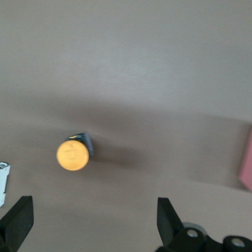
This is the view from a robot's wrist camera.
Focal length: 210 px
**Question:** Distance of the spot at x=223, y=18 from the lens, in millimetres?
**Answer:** Depth: 322 mm.

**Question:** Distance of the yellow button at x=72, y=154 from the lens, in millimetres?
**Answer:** Depth: 261 mm.

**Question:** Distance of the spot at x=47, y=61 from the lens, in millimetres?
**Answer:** Depth: 318 mm.

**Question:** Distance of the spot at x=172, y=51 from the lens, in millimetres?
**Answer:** Depth: 325 mm.

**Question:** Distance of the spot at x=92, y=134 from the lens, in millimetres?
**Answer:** Depth: 338 mm.

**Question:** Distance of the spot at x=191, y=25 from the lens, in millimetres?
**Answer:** Depth: 321 mm.

